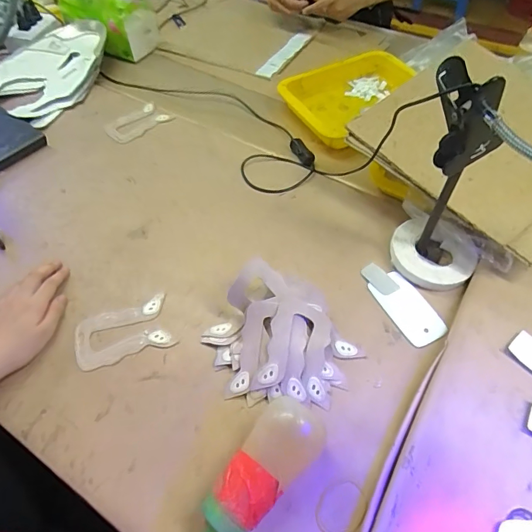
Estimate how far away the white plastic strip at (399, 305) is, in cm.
52.4
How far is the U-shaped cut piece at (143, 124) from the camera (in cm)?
74.8
